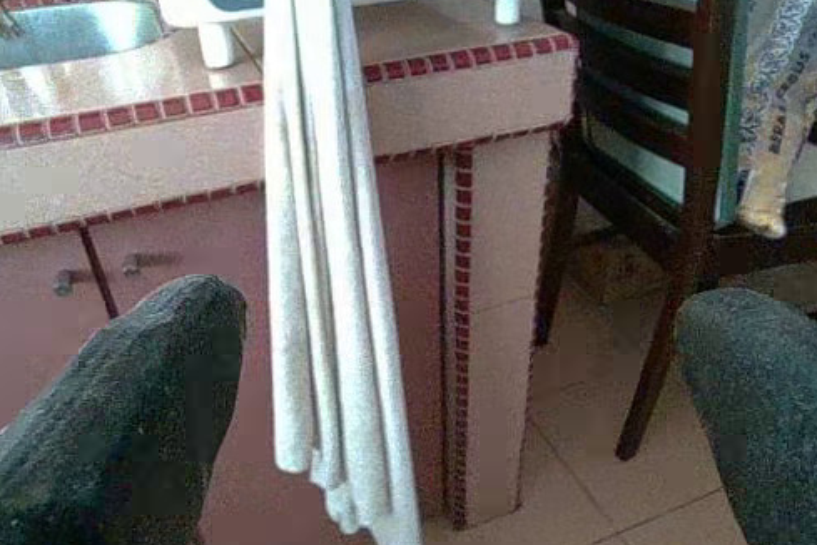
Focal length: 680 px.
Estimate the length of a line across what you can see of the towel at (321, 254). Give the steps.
Real size ~ 9.9 cm
Endpoints: (269, 260), (385, 247)
Size in pixels = sqrt((385 - 269)**2 + (260 - 247)**2) = 117 px
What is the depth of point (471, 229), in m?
0.708
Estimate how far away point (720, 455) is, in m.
0.089
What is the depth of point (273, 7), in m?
0.479
